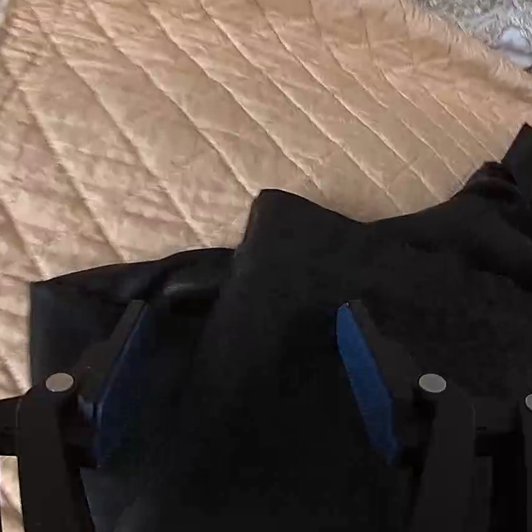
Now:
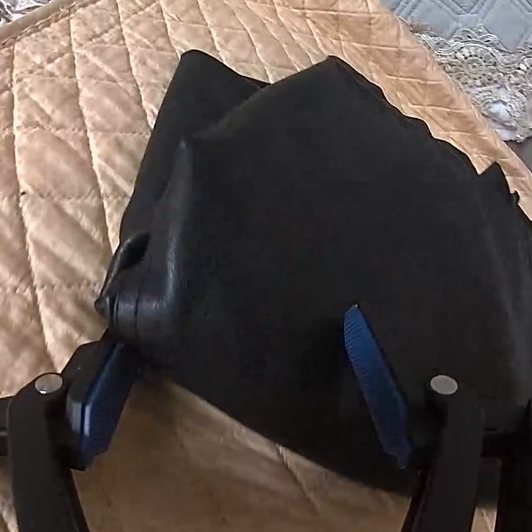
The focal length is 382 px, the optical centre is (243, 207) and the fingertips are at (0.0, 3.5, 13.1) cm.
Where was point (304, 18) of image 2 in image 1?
[208, 22]
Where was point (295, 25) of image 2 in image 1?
[198, 40]
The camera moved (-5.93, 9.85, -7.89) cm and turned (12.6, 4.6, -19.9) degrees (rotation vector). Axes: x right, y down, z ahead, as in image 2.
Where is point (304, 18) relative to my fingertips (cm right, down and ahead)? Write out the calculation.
Same point in image 1: (208, 22)
Lens distortion: too large to triangulate
Depth ~ 29.7 cm
Right of the camera ~ 5.2 cm
Down from the camera ~ -16.3 cm
Offset = (right, down, depth) - fingertips = (5.2, -16.3, 29.7) - (0.0, 3.5, 13.1) = (5.2, -19.8, 16.6) cm
Between the fingers? no
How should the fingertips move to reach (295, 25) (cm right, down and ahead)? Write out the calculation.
Same point in image 1: (198, 40)
Lens distortion: too large to triangulate
Depth ~ 29.1 cm
Right of the camera ~ 4.3 cm
Down from the camera ~ -15.2 cm
Offset = (right, down, depth) - fingertips = (4.3, -15.2, 29.1) - (0.0, 3.5, 13.1) = (4.3, -18.7, 16.0) cm
Between the fingers? no
